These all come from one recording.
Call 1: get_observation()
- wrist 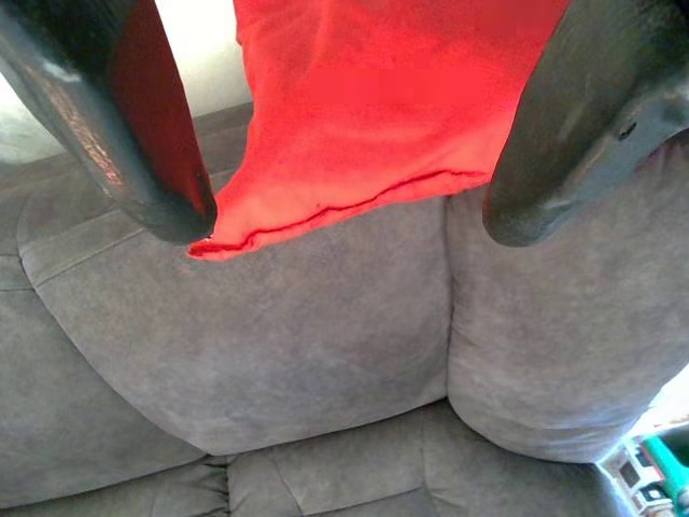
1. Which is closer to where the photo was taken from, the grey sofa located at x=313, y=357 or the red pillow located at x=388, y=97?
red pillow
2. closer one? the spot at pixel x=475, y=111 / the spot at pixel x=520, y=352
spot at pixel x=475, y=111
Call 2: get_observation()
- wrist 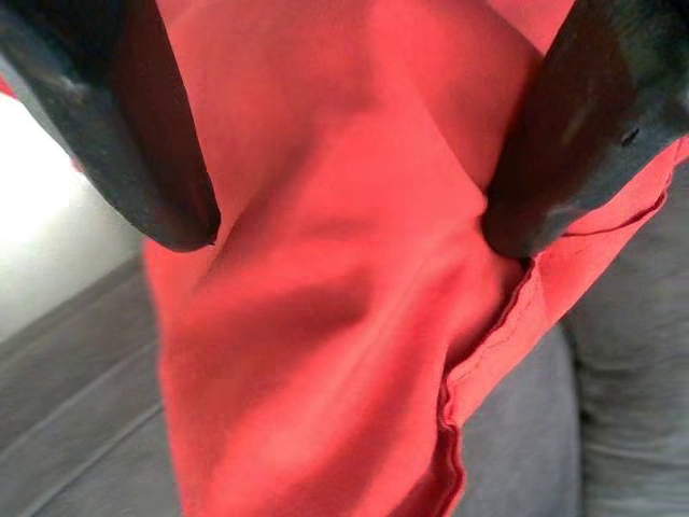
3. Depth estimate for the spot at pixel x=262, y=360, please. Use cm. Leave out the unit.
7.5
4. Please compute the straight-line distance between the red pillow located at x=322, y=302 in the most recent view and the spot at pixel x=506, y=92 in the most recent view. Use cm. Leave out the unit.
5.8
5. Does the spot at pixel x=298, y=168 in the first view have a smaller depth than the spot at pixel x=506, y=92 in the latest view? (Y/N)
N.
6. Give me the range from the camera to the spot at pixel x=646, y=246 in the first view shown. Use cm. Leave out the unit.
33.8
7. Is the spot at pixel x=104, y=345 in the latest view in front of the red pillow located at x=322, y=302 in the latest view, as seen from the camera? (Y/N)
N.
